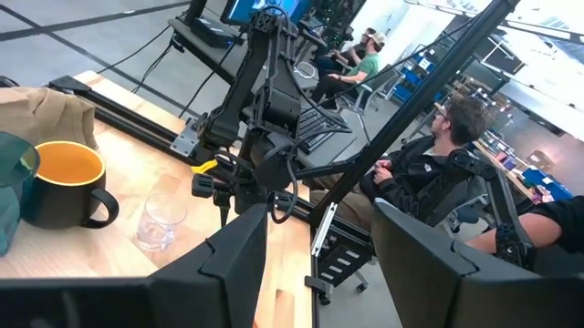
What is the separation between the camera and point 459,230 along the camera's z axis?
3627 mm

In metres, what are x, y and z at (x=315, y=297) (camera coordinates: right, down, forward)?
(0.048, 0.301, 0.677)

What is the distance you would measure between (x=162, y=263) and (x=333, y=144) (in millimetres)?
860

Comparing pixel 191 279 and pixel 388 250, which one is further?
pixel 388 250

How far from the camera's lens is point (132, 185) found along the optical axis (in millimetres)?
625

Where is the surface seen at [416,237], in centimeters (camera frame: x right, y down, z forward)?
(3.2, 1.8, 7.6)

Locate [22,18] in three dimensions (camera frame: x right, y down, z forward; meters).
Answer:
(-2.111, -1.152, 2.277)

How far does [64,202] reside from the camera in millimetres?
396

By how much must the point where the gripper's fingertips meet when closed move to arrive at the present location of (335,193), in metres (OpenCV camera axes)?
(0.101, 0.054, 0.696)

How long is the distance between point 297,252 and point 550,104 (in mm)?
5099

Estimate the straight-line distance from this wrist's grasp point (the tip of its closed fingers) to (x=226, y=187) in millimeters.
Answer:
431

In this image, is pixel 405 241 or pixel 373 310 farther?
pixel 373 310

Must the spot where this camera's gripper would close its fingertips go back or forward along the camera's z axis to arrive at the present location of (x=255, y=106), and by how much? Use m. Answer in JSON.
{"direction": "forward", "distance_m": 0.380}

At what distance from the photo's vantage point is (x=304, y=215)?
2.850ft

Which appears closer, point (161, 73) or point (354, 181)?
point (354, 181)

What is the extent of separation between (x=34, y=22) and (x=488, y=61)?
5713 millimetres

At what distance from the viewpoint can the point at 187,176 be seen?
73.9cm

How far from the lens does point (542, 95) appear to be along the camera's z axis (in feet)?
13.864

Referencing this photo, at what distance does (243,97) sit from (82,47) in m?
2.510

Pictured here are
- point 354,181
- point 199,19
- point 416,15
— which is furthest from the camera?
point 416,15

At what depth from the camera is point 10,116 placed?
38.3cm

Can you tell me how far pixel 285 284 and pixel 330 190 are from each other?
281 millimetres

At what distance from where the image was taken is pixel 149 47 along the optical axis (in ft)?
10.031

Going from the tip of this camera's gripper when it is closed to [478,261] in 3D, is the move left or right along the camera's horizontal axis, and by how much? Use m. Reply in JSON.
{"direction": "right", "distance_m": 0.030}

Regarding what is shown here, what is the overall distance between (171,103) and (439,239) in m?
2.775

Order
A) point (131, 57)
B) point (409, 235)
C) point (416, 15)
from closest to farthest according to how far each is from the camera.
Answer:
point (409, 235)
point (131, 57)
point (416, 15)

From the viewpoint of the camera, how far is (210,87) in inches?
124.02
